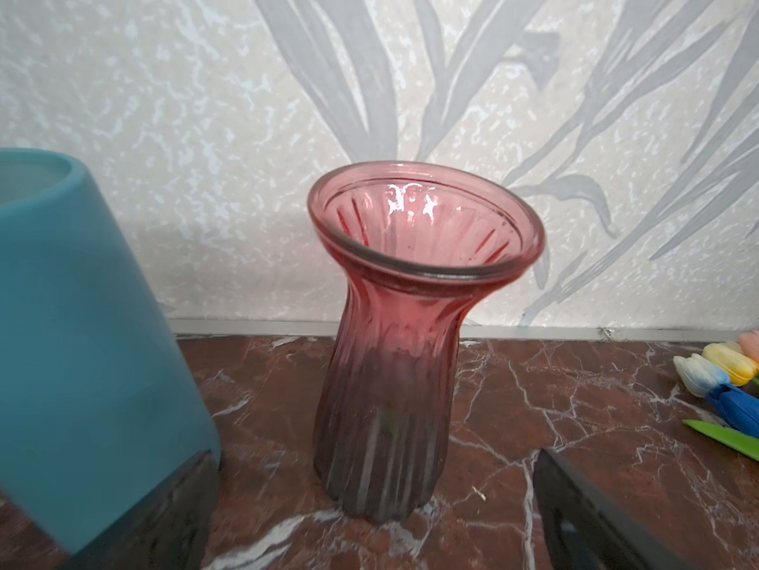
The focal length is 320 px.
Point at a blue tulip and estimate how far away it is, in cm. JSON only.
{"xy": [740, 408], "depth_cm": 30.2}
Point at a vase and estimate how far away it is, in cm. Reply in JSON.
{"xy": [57, 384], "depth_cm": 12.9}
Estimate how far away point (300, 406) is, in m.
0.298
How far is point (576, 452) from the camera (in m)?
0.292
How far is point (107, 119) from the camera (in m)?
0.261
